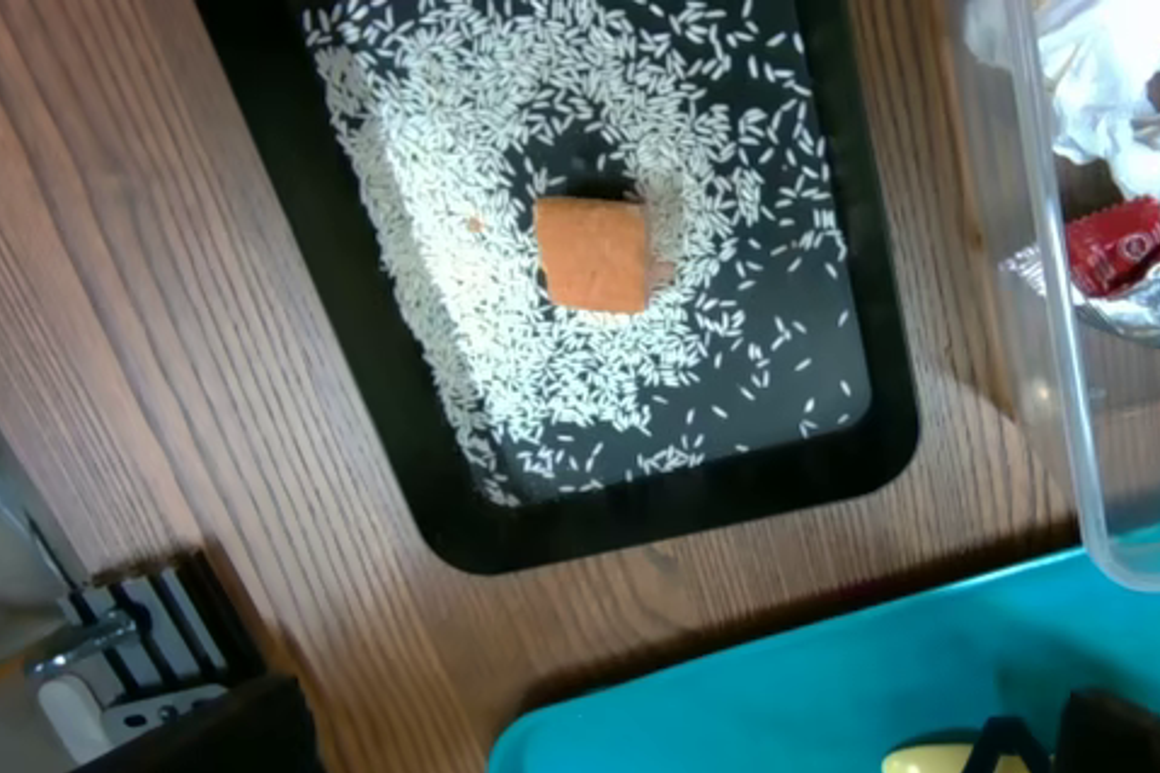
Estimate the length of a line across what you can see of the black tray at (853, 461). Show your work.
Real span: about 19.5 cm
Opposite edges: (318, 293), (879, 188)
Apparent span = sqrt((879 - 318)^2 + (293 - 188)^2) = 571 px
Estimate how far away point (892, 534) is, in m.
0.329
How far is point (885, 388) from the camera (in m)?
0.296
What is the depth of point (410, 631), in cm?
35.9
